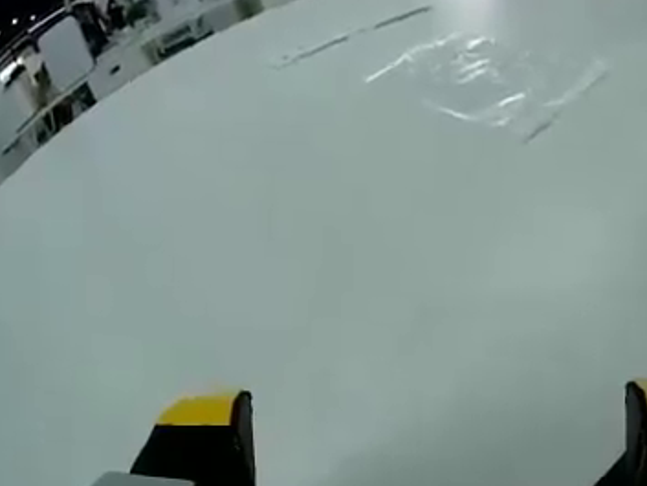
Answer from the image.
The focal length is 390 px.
Seen from the camera, the spot at pixel (328, 446) lies at a depth of 16.1 centimetres.
Seen from the camera, the spot at pixel (585, 375) lies at a depth of 13.4 centimetres.
Seen from the camera, the spot at pixel (312, 114) lies at a depth of 38.2 centimetres.
Seen from the camera, the spot at pixel (492, 0) lies at a depth of 52.9 centimetres.
Seen from the camera, the spot at pixel (253, 309) lies at a depth of 23.2 centimetres.
Seen from the camera, the spot at pixel (244, 98) lies at a depth of 48.7 centimetres.
The distance from the spot at pixel (312, 114) to the spot at pixel (574, 299) is 30.5 centimetres.
The spot at pixel (574, 299) is at a depth of 16.0 centimetres.
